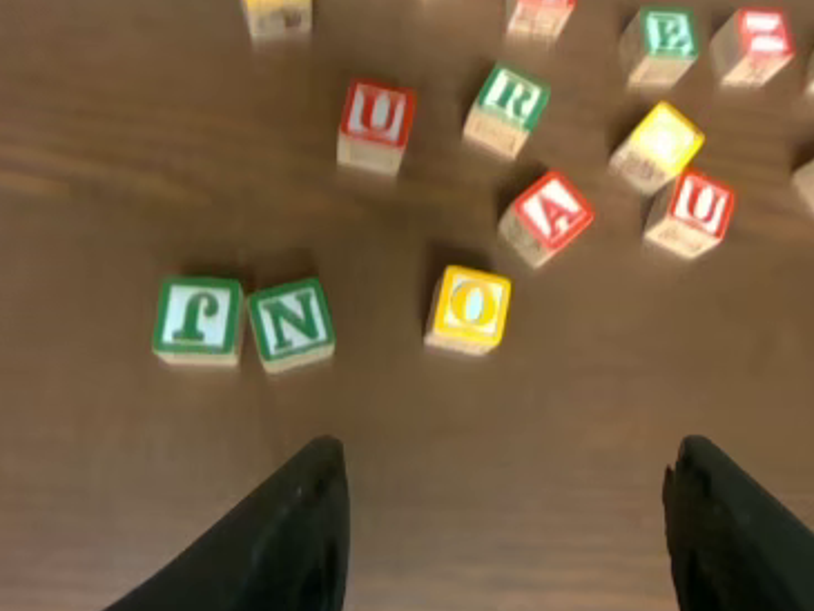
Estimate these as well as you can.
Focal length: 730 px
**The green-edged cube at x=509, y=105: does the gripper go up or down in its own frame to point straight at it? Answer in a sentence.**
To aim directly at the green-edged cube at x=509, y=105, the end effector must shift, in its own frame, down.

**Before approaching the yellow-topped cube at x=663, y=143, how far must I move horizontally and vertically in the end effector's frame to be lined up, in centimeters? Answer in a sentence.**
The in-plane displacement from the gripper axis to the yellow-topped cube at x=663, y=143 amounts to 8.0 cm to the right and 5.2 cm down.

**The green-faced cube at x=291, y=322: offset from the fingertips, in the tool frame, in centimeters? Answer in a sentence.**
In gripper coordinates, the offset from the fingertips to the green-faced cube at x=291, y=322 is 8.4 cm to the left, 9.2 cm down and 17.2 cm forward.

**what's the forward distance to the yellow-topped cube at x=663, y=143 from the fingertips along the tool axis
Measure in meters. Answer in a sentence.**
The fingertips would draw level with the yellow-topped cube at x=663, y=143 after a forward move of 0.270 m.

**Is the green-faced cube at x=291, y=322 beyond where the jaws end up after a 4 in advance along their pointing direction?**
yes

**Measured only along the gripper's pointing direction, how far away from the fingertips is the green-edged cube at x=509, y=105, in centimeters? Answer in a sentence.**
The approach depth from the fingertips to the green-edged cube at x=509, y=105 is about 26.5 cm.

